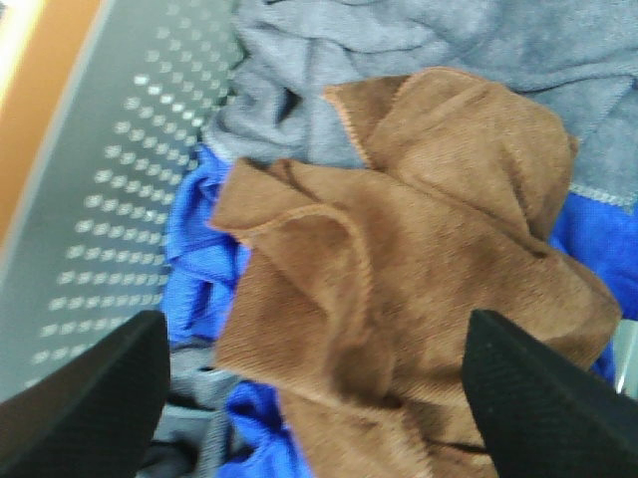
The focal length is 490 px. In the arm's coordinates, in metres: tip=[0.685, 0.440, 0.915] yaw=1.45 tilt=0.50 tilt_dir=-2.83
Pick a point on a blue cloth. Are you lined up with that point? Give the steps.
Blue cloth: pixel (193, 259)
Where the gripper would land: (345, 322)
Offset right in the image ≈ -0.089 m
Offset up in the image ≈ 0.021 m
Image right, in the arm's axes = (cos(yaw), sin(yaw)) = (cos(1.45), sin(1.45)) = (0.121, 0.993)
Image up, in the arm's axes = (-sin(yaw), cos(yaw)) = (-0.993, 0.121)
Move = offset right × image right + offset up × image up = -0.089 × (0.121, 0.993) + 0.021 × (-0.993, 0.121) = (-0.032, -0.086) m
New position = tip + move = (0.685, 0.440) + (-0.032, -0.086) = (0.653, 0.354) m
Length of the move = √((-0.032)² + (-0.086)²) = 0.092 m
Lined up (within 0.02 m)? 0.092 ≥ 0.02, so no
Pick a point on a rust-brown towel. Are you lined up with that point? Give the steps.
Rust-brown towel: pixel (419, 249)
Where the gripper would land: (345, 322)
Offset right in the image ≈ 0.025 m
Offset up in the image ≈ 0.026 m
Image right, in the arm's axes = (cos(yaw), sin(yaw)) = (cos(1.45), sin(1.45)) = (0.121, 0.993)
Image up, in the arm's axes = (-sin(yaw), cos(yaw)) = (-0.993, 0.121)
Move = offset right × image right + offset up × image up = 0.025 × (0.121, 0.993) + 0.026 × (-0.993, 0.121) = (-0.023, 0.028) m
New position = tip + move = (0.685, 0.440) + (-0.023, 0.028) = (0.662, 0.468) m
Length of the move = √((-0.023)² + 0.028²) = 0.036 m
Lined up (within 0.02 m)? 0.036 ≥ 0.02, so no
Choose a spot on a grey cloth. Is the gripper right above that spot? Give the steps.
Grey cloth: pixel (399, 40)
Where the gripper would land: (345, 322)
Offset right in the image ≈ 0.014 m
Offset up in the image ≈ 0.140 m
Image right, in the arm's axes = (cos(yaw), sin(yaw)) = (cos(1.45), sin(1.45)) = (0.121, 0.993)
Image up, in the arm's axes = (-sin(yaw), cos(yaw)) = (-0.993, 0.121)
Move = offset right × image right + offset up × image up = 0.014 × (0.121, 0.993) + 0.140 × (-0.993, 0.121) = (-0.137, 0.031) m
New position = tip + move = (0.685, 0.440) + (-0.137, 0.031) = (0.548, 0.471) m
Length of the move = √((-0.137)² + 0.031²) = 0.140 m
Lined up (within 0.02 m)? 0.140 ≥ 0.02, so no
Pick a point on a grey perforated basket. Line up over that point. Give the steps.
Grey perforated basket: pixel (111, 198)
Where the gripper would land: (345, 322)
Offset right in the image ≈ -0.097 m
Offset up in the image ≈ 0.046 m
Image right, in the arm's axes = (cos(yaw), sin(yaw)) = (cos(1.45), sin(1.45)) = (0.121, 0.993)
Image up, in the arm's axes = (-sin(yaw), cos(yaw)) = (-0.993, 0.121)
Move = offset right × image right + offset up × image up = -0.097 × (0.121, 0.993) + 0.046 × (-0.993, 0.121) = (-0.057, -0.091) m
New position = tip + move = (0.685, 0.440) + (-0.057, -0.091) = (0.628, 0.349) m
Length of the move = √((-0.057)² + (-0.091)²) = 0.107 m
Lined up already (within 0.02 m)? 0.107 ≥ 0.02, so no
